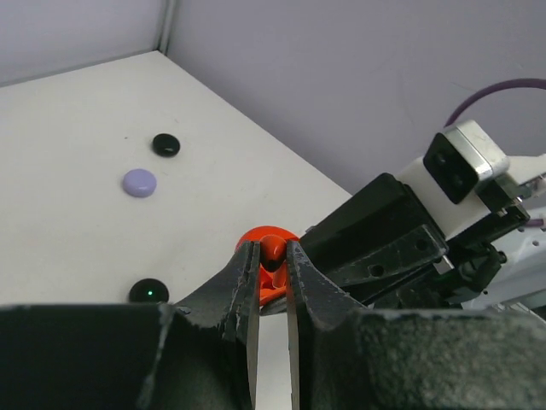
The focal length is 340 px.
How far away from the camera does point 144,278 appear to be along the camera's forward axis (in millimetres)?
445

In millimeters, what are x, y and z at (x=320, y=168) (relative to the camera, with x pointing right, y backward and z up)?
(113, -806, 95)

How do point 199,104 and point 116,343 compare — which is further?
point 199,104

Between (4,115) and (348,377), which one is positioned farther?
(4,115)

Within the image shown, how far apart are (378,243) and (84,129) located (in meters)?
0.54

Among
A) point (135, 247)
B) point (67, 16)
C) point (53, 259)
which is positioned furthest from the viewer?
point (67, 16)

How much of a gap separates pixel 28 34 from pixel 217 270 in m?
0.50

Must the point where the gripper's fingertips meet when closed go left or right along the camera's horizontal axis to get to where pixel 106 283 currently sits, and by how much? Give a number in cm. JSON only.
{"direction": "left", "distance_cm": 21.2}

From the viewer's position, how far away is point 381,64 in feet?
2.10

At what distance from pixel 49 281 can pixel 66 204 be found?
117 millimetres

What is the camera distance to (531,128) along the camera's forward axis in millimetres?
585

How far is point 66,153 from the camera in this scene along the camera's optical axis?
51.5 centimetres

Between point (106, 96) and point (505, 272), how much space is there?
0.69 meters

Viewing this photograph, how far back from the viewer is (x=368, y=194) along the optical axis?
23.5 centimetres

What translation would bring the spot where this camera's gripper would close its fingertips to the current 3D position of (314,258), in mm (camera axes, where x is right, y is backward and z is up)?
(28, -82, -16)

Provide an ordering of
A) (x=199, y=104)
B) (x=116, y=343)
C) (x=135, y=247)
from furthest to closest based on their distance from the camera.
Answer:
(x=199, y=104), (x=135, y=247), (x=116, y=343)

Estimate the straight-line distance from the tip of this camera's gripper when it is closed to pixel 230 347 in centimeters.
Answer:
9.2

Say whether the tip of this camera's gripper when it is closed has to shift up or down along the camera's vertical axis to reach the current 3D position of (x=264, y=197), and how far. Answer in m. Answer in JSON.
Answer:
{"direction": "up", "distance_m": 0.038}

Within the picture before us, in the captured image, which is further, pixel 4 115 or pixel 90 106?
pixel 90 106

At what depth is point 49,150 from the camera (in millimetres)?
506

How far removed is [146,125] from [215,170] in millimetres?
154

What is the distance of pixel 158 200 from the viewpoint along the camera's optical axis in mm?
533

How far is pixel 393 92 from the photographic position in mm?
655

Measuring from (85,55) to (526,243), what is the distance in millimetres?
794

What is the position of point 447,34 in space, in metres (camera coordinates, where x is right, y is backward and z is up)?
(0.300, -0.570, 0.299)

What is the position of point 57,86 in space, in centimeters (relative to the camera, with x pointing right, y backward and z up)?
(-38.7, -59.3, 21.8)

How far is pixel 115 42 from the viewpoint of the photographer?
710mm
